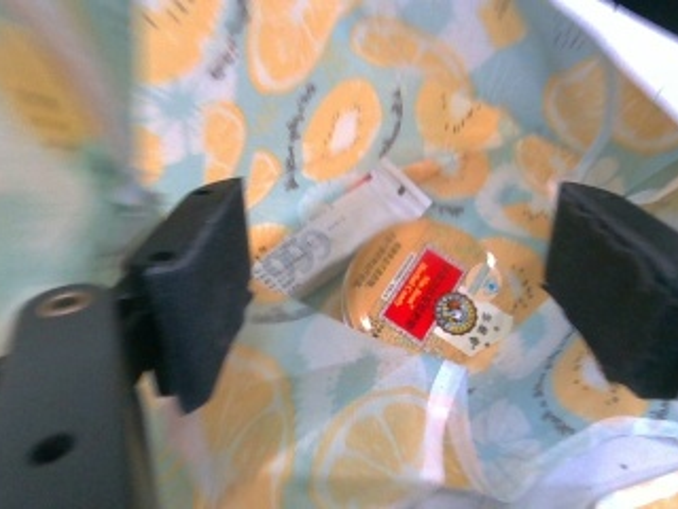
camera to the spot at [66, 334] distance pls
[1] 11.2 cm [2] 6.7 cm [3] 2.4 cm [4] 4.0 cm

[2] 6.7 cm

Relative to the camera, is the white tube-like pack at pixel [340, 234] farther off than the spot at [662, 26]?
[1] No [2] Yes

[1] No

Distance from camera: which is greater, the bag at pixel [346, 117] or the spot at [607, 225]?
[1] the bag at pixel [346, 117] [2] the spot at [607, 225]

[1] the bag at pixel [346, 117]

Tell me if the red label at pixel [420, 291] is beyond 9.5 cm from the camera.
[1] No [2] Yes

[2] Yes

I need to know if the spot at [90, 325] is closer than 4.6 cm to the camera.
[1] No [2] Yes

[1] No

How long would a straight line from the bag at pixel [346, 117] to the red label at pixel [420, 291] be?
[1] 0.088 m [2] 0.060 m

[1] 0.088 m

